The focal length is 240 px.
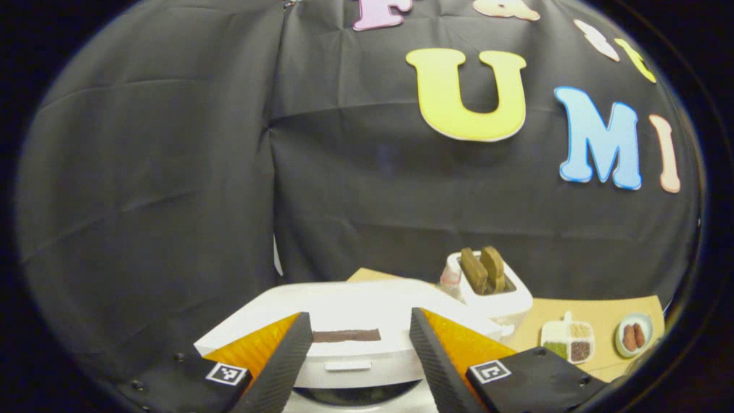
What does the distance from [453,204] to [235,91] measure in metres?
0.875

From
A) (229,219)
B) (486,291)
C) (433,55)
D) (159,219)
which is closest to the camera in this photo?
(486,291)

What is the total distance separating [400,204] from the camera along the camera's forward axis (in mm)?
716

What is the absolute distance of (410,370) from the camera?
4.66 inches

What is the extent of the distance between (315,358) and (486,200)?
2.110 feet

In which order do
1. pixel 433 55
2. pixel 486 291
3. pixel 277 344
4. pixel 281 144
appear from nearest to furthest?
pixel 277 344 < pixel 486 291 < pixel 433 55 < pixel 281 144

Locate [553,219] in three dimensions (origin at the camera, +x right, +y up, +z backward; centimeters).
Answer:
(56.4, -4.0, -53.0)

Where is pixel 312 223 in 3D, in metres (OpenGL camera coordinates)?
(-0.206, -0.075, -0.865)

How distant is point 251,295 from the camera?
2.492 ft

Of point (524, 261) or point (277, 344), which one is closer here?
point (277, 344)

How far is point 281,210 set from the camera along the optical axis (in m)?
0.892

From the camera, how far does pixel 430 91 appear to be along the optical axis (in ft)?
1.984

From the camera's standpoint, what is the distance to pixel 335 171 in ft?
2.540

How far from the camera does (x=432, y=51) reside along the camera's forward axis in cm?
55.8

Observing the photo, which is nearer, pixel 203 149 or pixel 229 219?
pixel 203 149

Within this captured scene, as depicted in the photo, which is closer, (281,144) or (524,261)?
(524,261)

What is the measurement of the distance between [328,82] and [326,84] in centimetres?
1.2

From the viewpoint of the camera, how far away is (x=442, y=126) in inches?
24.39

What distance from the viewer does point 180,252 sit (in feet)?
1.731

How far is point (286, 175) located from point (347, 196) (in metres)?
0.274

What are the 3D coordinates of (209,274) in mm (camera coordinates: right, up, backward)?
(-528, -258, -619)

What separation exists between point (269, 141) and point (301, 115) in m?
0.181

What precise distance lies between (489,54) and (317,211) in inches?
33.82
